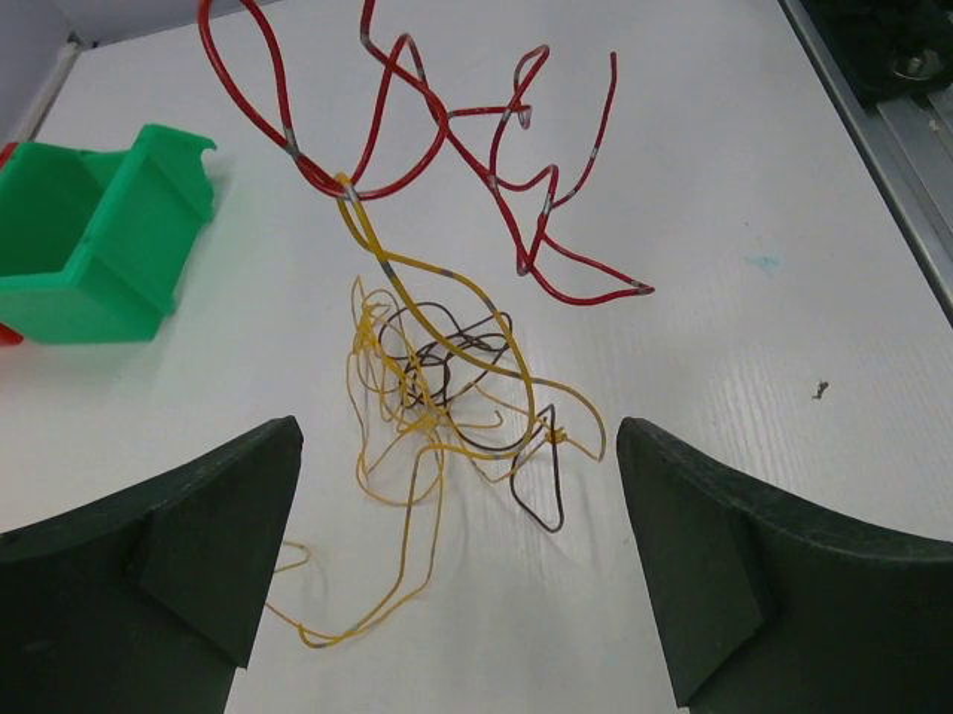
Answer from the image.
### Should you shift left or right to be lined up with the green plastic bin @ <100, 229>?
left

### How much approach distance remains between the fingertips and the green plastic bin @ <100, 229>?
211 millimeters

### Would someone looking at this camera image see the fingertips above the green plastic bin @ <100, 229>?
no

